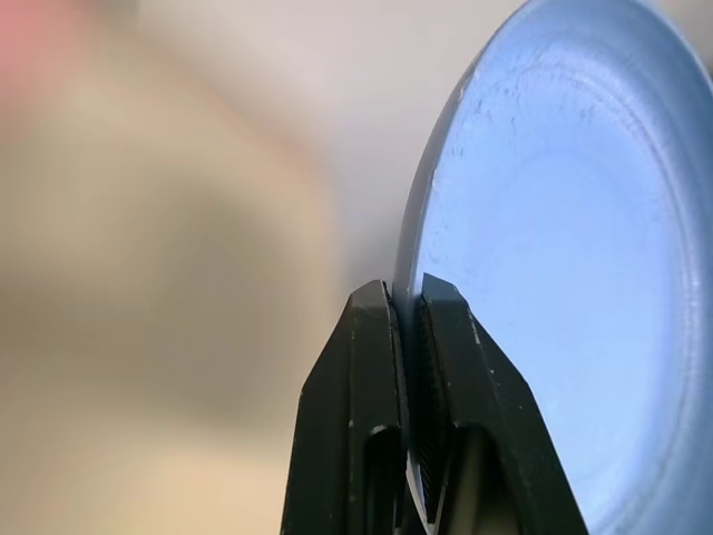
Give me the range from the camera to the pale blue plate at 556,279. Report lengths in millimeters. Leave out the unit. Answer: 140
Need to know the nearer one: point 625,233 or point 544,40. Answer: point 544,40
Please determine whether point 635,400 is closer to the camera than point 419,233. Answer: no
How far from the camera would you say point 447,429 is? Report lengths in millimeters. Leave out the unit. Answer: 62
